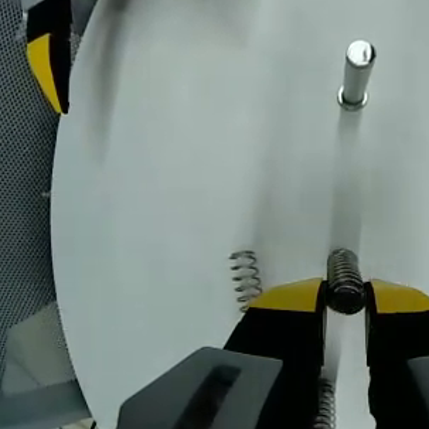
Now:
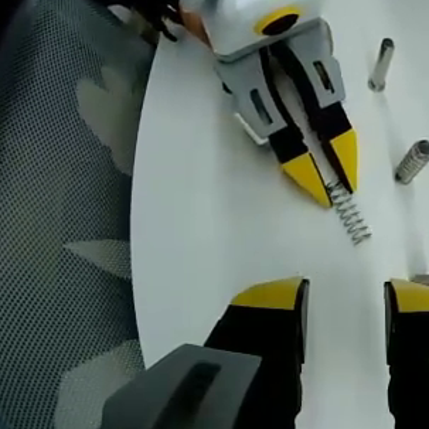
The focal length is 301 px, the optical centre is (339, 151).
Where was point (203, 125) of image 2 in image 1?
[118, 118]
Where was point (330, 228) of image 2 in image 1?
[232, 298]
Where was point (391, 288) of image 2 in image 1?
on the gripper
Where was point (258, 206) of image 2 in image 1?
[158, 244]
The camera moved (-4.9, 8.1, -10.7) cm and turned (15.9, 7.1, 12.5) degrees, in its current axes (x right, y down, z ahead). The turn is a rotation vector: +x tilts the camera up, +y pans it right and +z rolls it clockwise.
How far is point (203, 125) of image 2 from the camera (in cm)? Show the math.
Match in image 1: (118, 118)
Lens distortion: too large to triangulate
Depth by eye: about 25.2 cm
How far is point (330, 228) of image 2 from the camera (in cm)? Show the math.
Match in image 1: (232, 298)
Lens distortion: too large to triangulate
Depth by eye: about 22.4 cm
